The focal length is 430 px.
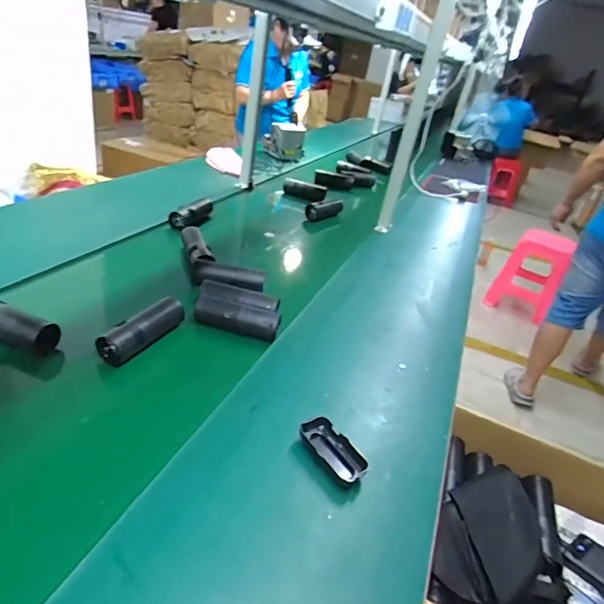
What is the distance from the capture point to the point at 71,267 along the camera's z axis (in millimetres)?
1221

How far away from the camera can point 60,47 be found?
1.931 metres

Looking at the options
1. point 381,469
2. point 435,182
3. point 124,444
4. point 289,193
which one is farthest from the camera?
point 435,182

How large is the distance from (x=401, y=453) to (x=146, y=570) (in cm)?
37.7

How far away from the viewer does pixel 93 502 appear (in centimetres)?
70.8

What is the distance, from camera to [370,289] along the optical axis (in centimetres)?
109.5

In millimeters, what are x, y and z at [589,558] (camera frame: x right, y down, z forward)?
(523, 468, 787)

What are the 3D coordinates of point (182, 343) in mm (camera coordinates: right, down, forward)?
(-232, 81, 839)

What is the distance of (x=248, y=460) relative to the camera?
1.989ft

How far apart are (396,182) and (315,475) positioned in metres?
1.137

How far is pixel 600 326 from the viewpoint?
2.168m

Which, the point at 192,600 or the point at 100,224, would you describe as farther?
the point at 100,224

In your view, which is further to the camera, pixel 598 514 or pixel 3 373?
pixel 598 514

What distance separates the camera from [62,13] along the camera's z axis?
73.92 inches

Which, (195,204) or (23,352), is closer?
(23,352)

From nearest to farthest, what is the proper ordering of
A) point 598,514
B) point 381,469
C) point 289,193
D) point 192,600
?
point 192,600 → point 381,469 → point 598,514 → point 289,193

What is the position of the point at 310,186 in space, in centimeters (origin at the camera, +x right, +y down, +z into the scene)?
(3.2, -44.9, 168.1)

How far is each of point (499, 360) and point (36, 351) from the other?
1.876 m

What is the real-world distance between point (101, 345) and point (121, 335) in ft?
0.117

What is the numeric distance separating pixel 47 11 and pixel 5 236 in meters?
1.273

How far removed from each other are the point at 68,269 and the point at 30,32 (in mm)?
1296

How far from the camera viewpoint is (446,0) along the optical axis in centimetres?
123.4

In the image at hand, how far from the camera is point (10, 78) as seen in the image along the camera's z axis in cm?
181.8
